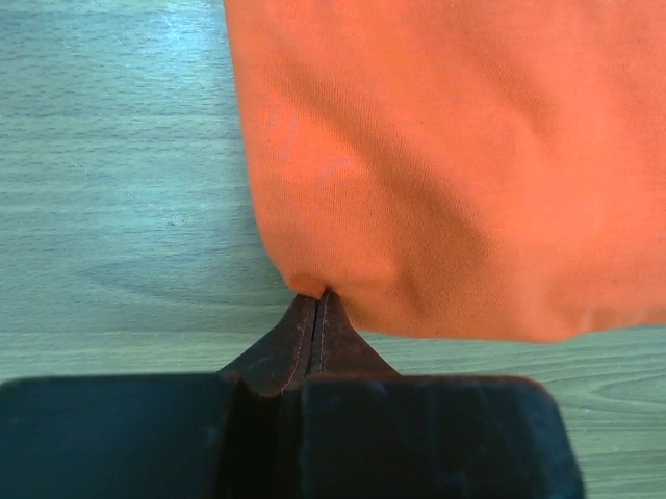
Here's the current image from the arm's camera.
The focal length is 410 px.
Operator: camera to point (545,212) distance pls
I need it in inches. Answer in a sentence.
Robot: In this image, the depth of point (545,212) is roughly 5.5 in.
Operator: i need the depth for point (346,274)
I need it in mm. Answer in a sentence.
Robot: Measured from the camera, point (346,274) is 142 mm away.
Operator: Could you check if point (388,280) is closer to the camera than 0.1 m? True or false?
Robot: false
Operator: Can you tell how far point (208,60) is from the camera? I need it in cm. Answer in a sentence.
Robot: Measured from the camera, point (208,60) is 11.4 cm away.
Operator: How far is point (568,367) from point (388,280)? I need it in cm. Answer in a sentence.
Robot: Point (568,367) and point (388,280) sit about 9.9 cm from each other.
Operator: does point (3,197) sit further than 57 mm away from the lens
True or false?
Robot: true
